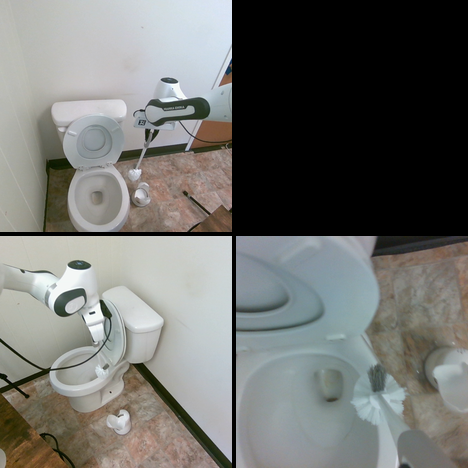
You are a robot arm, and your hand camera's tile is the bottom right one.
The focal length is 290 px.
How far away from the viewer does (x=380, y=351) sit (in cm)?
81.4

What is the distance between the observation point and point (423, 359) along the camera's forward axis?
31.52 inches

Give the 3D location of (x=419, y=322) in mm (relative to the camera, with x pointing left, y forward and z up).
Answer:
(-185, 808, 81)

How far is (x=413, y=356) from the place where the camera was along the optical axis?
803mm

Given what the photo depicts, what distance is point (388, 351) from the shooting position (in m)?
0.811

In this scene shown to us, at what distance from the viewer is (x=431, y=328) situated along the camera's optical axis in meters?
0.803

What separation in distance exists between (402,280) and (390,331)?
148mm

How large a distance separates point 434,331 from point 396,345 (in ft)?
0.354

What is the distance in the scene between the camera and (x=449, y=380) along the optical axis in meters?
0.719

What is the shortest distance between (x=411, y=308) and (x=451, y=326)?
11.8cm

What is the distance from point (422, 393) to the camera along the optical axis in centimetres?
79.6

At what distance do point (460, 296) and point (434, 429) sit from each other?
368 millimetres

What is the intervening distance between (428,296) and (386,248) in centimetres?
18.2

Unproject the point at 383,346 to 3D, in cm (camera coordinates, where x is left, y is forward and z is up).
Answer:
(-8.8, 81.3, 1.7)

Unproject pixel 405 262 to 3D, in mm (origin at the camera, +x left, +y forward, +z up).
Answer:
(-151, 829, 254)

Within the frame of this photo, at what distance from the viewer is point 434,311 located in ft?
2.645

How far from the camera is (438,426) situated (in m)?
0.788

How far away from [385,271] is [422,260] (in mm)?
106
